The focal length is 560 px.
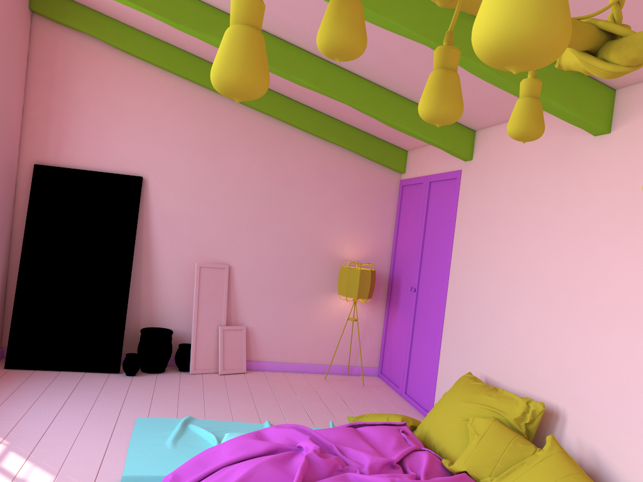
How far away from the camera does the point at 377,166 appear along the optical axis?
7.12 m

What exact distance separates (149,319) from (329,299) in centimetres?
219

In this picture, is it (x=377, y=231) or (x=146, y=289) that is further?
(x=377, y=231)

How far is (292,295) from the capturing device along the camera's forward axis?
6.96 meters

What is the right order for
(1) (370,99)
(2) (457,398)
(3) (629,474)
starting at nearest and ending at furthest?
(3) (629,474)
(2) (457,398)
(1) (370,99)

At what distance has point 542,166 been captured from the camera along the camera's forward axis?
4.28 metres

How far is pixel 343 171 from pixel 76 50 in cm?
335

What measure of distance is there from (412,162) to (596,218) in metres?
3.41

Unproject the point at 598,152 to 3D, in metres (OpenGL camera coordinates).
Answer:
(1.84, 0.63, -3.69)

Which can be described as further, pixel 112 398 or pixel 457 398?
pixel 112 398

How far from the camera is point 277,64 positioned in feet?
16.1

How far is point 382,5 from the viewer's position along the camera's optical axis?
3209mm

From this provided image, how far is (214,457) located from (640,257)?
2.88m

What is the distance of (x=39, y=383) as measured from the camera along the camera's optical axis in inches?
218

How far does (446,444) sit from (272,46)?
11.7 feet

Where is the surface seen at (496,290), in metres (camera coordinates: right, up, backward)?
(1.49, -0.37, -4.73)

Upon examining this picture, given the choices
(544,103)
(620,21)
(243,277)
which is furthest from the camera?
(243,277)

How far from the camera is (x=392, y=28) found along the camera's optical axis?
10.8ft

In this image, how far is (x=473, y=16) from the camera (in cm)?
334

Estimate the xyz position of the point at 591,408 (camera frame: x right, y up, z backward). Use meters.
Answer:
(1.71, -1.02, -3.52)

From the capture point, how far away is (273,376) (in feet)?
22.0

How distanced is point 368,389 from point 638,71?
14.8 ft

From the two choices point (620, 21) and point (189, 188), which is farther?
point (189, 188)
